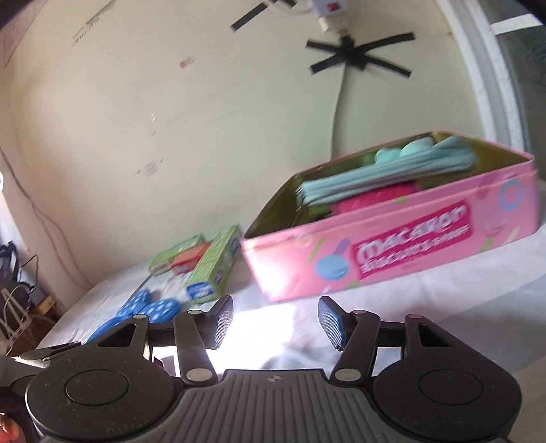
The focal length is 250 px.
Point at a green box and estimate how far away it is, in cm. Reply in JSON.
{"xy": [207, 280], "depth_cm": 28.9}
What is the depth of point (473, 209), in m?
0.15
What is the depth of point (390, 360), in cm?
12.1
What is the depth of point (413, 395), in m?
0.04
